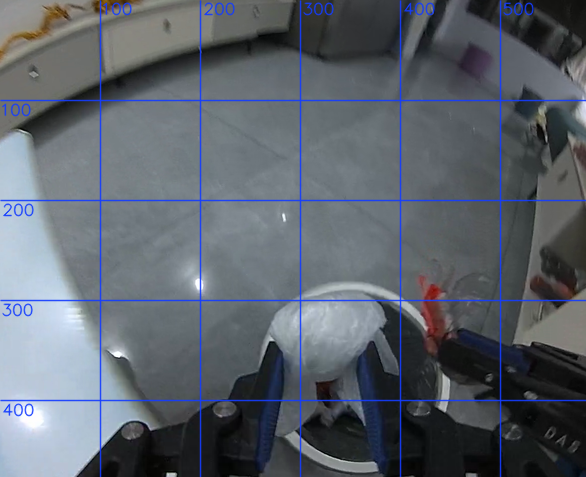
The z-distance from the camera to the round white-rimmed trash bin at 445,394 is 0.318m.
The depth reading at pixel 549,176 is 0.949m.
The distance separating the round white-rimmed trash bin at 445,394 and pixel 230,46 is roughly 2.045m.
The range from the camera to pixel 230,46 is 1.669m.
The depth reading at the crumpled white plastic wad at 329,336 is 0.119m.
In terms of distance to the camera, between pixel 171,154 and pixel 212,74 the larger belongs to pixel 212,74.
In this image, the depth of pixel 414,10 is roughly 1.840m.
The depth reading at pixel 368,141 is 1.162m.
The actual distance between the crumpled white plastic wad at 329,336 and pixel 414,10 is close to 2.718m.
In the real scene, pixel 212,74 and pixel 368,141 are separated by 0.861m, point to point.
